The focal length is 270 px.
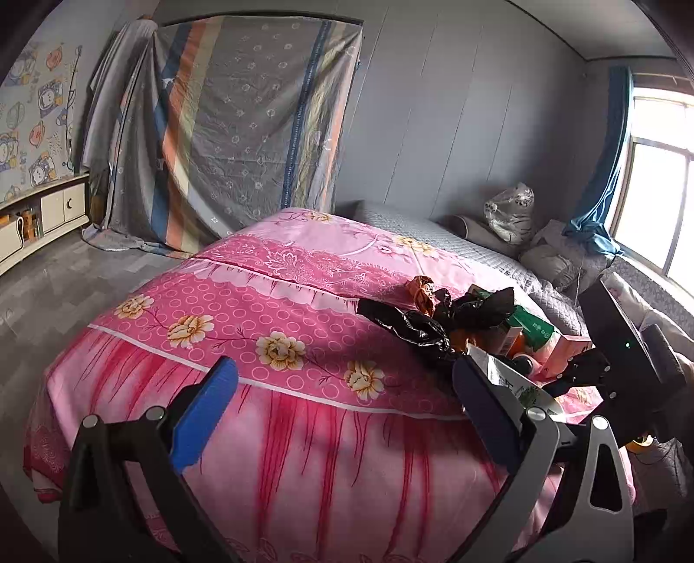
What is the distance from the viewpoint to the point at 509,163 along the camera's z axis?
1.814 meters

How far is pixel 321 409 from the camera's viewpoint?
0.186 m

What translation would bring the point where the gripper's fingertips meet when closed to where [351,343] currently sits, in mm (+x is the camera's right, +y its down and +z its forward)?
(5, 30, 141)

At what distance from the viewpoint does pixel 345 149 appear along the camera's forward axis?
5.917 ft

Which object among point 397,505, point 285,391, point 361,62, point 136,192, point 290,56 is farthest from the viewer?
point 361,62

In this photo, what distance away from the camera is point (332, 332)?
11.01 inches

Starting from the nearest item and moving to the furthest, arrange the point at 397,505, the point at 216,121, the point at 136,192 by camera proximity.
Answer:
the point at 397,505
the point at 216,121
the point at 136,192

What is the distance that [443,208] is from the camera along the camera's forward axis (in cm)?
201.4

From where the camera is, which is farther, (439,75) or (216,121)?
(439,75)

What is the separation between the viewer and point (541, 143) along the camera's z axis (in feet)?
5.573

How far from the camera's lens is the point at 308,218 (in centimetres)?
64.4

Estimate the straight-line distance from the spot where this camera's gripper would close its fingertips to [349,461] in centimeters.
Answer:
8.8

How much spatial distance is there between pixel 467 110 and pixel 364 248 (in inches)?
75.69

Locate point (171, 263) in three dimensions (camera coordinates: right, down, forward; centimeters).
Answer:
(-103.7, -10.6, 132.6)

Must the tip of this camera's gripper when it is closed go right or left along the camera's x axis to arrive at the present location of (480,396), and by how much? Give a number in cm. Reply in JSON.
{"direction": "right", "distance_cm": 4.9}

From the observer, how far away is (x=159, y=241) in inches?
57.17

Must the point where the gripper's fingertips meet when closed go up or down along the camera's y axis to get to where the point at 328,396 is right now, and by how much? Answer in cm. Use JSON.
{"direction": "down", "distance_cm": 5.8}

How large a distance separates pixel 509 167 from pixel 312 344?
237.2 cm

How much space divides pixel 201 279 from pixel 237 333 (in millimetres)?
110

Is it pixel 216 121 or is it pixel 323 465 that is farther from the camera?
pixel 216 121

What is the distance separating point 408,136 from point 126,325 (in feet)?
6.738

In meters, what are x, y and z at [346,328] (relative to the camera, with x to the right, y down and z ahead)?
(0.000, 0.052, 0.290)

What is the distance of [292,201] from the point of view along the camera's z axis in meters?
1.453

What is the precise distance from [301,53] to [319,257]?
4.554 ft

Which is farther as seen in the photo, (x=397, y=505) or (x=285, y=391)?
(x=285, y=391)

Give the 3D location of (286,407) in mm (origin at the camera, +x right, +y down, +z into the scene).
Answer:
(-45, 94, 178)

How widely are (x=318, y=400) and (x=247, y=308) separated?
132 mm
